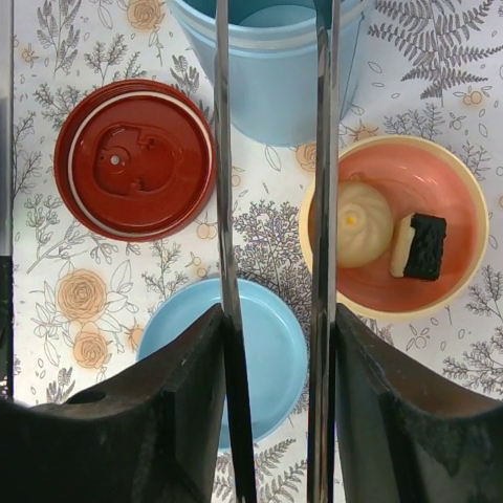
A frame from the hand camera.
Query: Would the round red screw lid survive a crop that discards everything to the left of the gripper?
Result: no
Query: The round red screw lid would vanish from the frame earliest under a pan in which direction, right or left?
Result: right
